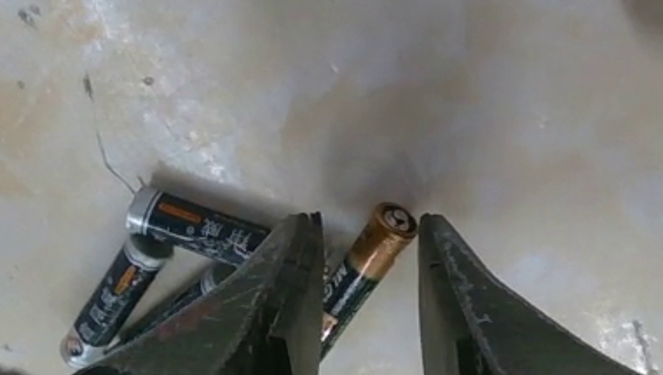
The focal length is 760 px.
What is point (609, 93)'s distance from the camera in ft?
0.447

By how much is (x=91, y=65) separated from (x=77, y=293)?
61 mm

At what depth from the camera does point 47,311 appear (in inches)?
7.57

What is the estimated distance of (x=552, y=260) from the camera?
158 millimetres

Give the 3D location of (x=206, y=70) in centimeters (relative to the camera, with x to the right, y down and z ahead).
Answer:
(-2.4, -2.3, 15.0)

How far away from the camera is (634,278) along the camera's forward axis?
0.511 feet

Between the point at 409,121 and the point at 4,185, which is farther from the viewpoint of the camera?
the point at 4,185

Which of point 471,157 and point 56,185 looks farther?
point 56,185

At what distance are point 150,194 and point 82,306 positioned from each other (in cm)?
4.4

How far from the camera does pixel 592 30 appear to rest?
131mm

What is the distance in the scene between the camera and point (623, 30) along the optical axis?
13.0 cm

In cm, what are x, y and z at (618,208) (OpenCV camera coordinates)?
(5.8, 0.4, 14.8)

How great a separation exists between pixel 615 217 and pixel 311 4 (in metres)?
0.074

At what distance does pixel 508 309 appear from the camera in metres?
0.095

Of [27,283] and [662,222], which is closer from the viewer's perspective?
[662,222]

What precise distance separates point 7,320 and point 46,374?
0.018 meters

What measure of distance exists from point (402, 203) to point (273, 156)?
28 mm

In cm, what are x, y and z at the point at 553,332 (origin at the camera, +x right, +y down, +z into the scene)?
(2.6, 1.7, 8.9)

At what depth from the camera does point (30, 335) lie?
0.649 feet

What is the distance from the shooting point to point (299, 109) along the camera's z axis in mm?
150

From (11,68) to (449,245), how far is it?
9.9cm
